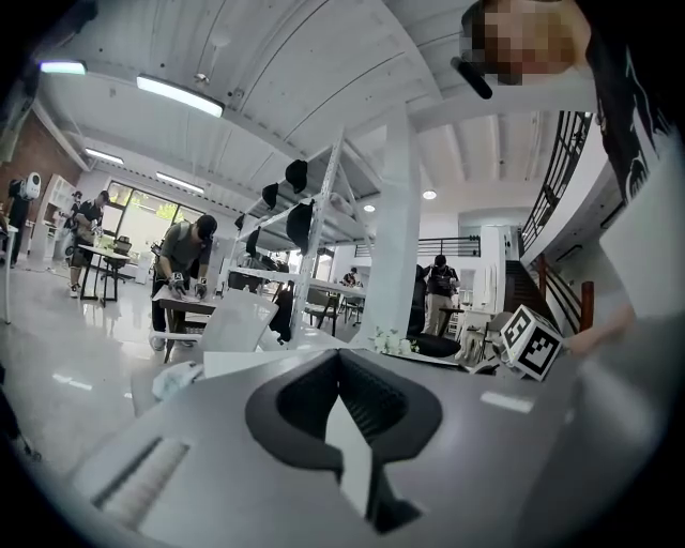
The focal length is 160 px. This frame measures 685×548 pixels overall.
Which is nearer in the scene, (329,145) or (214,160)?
(329,145)

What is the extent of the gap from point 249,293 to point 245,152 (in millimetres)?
2766

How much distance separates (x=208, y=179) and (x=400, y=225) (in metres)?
3.982

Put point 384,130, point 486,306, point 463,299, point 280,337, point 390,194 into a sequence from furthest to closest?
1. point 463,299
2. point 486,306
3. point 384,130
4. point 390,194
5. point 280,337

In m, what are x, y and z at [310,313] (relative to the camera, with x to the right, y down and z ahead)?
(-0.340, 0.481, 1.837)

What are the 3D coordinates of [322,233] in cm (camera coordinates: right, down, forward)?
(-14.9, -32.6, 135.4)

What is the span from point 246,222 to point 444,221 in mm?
7063

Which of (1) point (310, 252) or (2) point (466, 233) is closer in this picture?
(1) point (310, 252)

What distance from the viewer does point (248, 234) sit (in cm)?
160.9

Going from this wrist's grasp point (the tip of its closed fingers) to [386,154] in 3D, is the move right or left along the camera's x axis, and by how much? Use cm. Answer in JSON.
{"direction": "right", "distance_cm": 37.7}

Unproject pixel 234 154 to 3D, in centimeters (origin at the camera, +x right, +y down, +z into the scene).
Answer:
(-183.5, -205.4, 215.7)

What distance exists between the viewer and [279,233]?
1530 mm

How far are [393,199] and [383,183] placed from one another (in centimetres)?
19.2

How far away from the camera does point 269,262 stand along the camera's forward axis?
6.041ft

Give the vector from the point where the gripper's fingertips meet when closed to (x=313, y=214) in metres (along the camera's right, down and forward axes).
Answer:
(-0.142, -0.338, 0.660)

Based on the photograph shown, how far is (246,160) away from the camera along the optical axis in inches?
91.14

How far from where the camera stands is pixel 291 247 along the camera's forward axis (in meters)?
2.012

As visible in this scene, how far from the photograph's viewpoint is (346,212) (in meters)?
0.929

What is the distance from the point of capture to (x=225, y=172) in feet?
8.697

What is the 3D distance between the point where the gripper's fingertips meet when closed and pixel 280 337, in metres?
0.680

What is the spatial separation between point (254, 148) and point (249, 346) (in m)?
2.911

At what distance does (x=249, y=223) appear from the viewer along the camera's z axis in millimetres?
2024

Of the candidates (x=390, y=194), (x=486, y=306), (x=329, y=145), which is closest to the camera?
(x=329, y=145)

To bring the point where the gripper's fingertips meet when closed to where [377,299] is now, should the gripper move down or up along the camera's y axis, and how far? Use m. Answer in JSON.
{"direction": "down", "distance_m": 0.106}

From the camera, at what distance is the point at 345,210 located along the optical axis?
905 mm

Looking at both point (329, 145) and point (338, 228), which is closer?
point (329, 145)

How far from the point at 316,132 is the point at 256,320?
7.584 feet
